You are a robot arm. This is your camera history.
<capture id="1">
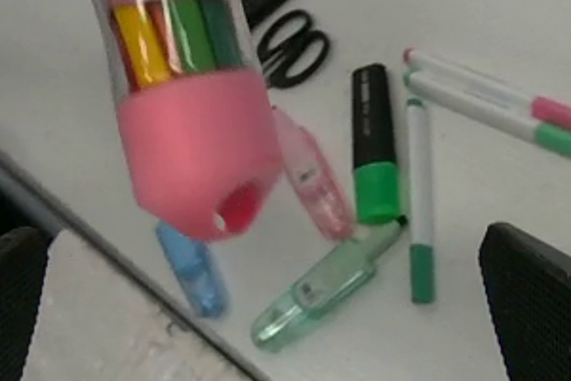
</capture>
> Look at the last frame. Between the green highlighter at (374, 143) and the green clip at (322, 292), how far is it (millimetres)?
92 millimetres
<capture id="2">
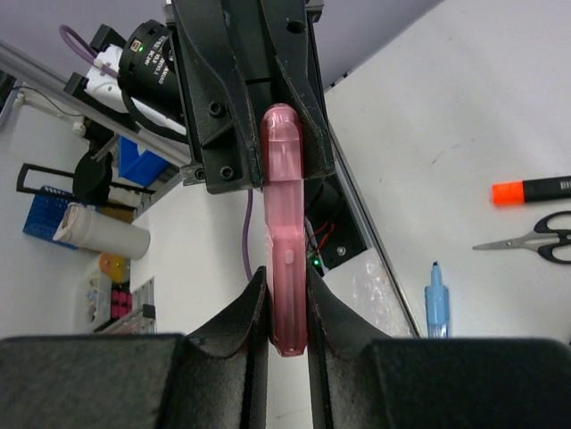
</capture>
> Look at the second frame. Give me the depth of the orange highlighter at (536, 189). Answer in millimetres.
391 millimetres
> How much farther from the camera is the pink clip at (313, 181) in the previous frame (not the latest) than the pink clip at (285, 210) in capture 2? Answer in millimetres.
350 millimetres
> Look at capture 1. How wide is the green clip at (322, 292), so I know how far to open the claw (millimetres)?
26 millimetres
